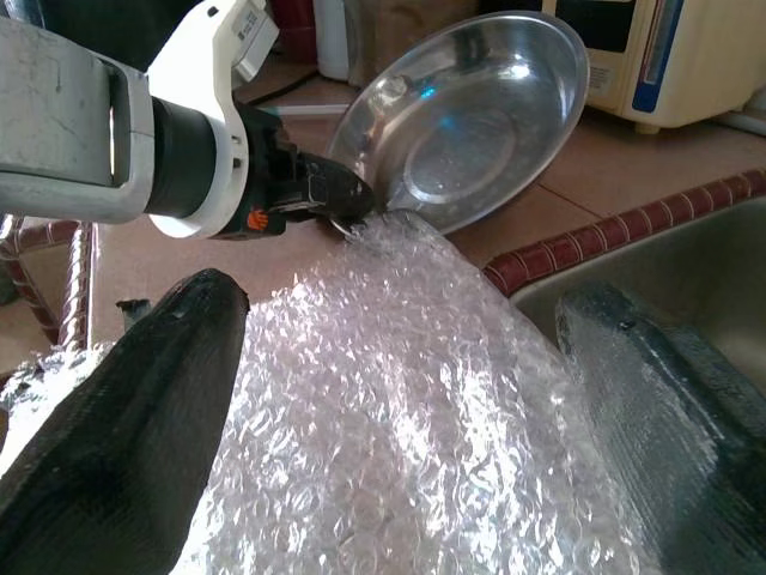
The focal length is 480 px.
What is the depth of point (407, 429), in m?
0.145
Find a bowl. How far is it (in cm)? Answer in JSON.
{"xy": [459, 126], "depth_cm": 29.4}
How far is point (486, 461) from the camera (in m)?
0.131
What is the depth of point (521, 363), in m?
0.155
